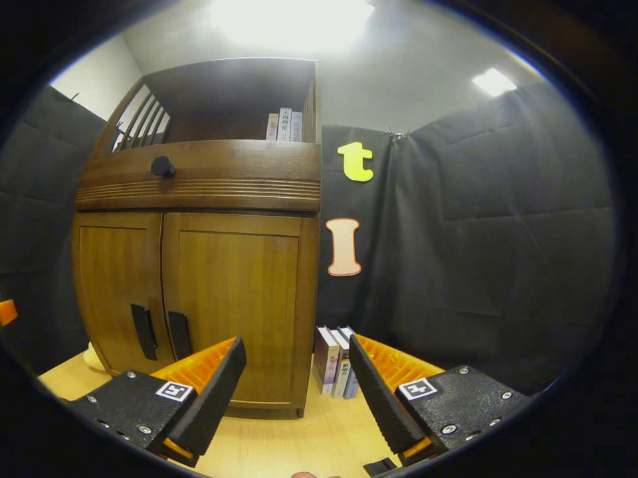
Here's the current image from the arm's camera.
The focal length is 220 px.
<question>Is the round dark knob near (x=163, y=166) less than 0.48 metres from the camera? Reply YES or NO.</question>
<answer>YES</answer>
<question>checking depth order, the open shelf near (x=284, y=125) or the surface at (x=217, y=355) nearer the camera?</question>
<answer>The surface at (x=217, y=355)</answer>
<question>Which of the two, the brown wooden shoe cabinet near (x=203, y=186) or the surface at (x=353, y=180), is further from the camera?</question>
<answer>The surface at (x=353, y=180)</answer>
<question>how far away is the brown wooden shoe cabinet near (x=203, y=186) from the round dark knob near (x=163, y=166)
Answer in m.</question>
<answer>About 0.087 metres</answer>
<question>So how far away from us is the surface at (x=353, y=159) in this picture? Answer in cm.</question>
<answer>About 119.8 centimetres</answer>
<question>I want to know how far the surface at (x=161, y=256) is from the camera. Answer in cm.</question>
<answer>About 30.6 centimetres</answer>
